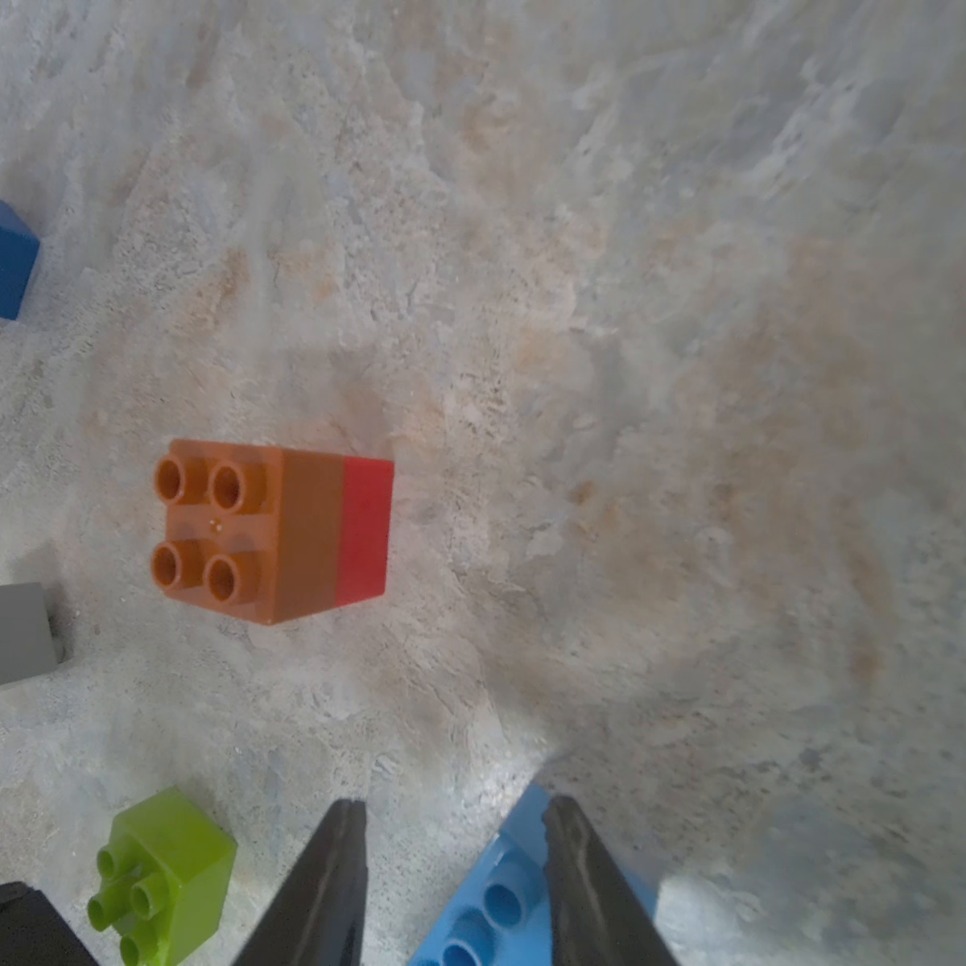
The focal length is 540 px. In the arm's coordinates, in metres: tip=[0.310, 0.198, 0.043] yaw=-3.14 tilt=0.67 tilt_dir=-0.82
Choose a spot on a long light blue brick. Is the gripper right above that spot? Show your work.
Long light blue brick: pixel (496, 904)
Going straight down, the gripper lands at: (517, 751)
Error right in the image ≈ 0.005 m, ignoring height (the point only appears left of the landing spot because of the viewpoint)
Error up in the image ≈ -0.018 m
Image right, in the arm's axes = (cos(yaw), sin(yaw)) = (cos(-3.14), sin(-3.14)) = (-1.000, -0.002)
Image up, in the arm's axes = (-sin(yaw), cos(yaw)) = (0.002, -1.000)
Move = error right · image right + error up · image up = 0.005 · (-1.000, -0.002) + (-0.018) · (0.002, -1.000) = (-0.005, 0.018) m
New position = tip + move = (0.310, 0.198) + (-0.005, 0.018) = (0.305, 0.216) m
Distance to move = √((-0.005)² + 0.018²) = 0.019 m
Lined up (within 0.02 m)? 0.019 < 0.02, so yes
